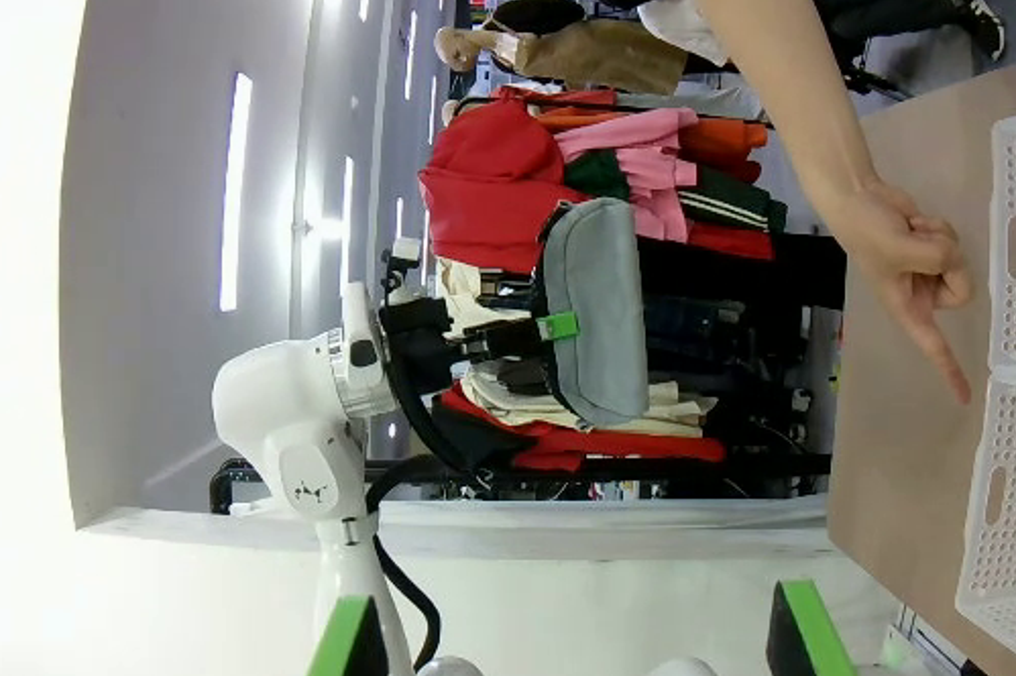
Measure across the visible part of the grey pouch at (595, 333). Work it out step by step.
Physical span ≈ 21.1 cm
Opposite edges: (582, 205), (606, 426)
Span in pixels = √((606 - 582)² + (426 - 205)²) = 222 px
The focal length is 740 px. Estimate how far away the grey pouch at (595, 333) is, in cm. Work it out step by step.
Distance from the camera = focal length · physical span / span in pixels = 740 · 21.1 / 222 = 70.3 cm
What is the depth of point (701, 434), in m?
2.01
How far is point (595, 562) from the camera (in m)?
1.91
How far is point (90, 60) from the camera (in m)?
1.63
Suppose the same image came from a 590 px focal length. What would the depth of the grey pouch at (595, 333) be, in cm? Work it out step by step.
Distance from the camera = focal length · physical span / span in pixels = 590 · 21.1 / 222 = 56.1 cm
